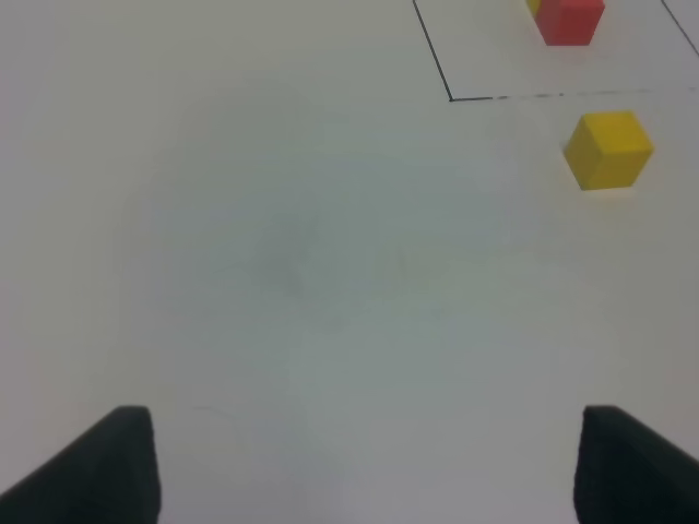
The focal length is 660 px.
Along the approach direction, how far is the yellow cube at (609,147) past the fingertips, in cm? 35.2 cm
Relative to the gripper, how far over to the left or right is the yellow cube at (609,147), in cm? 17.4 cm right
